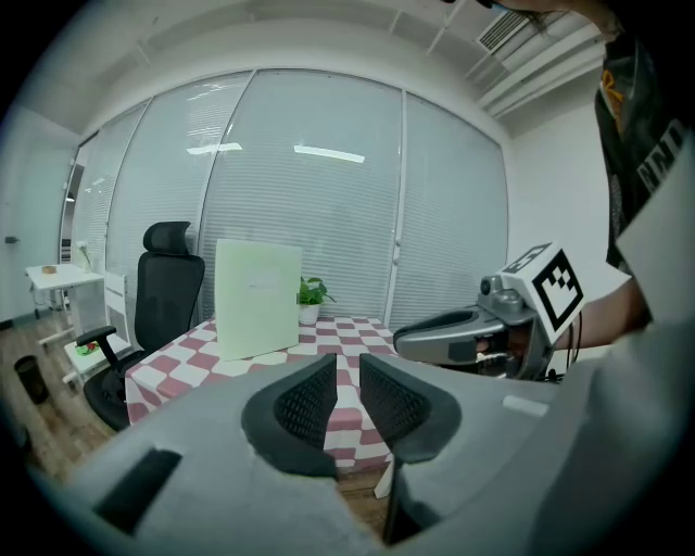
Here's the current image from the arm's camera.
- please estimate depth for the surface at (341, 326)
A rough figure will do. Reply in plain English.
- It's about 727 millimetres away.
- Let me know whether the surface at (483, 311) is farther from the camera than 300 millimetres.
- no
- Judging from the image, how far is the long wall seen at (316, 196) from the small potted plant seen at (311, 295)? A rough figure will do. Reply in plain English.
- Close to 516 millimetres.
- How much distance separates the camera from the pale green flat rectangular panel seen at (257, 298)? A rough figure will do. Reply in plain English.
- Roughly 408 millimetres.
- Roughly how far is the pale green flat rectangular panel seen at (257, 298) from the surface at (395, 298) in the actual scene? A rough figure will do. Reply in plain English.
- That's roughly 735 millimetres.
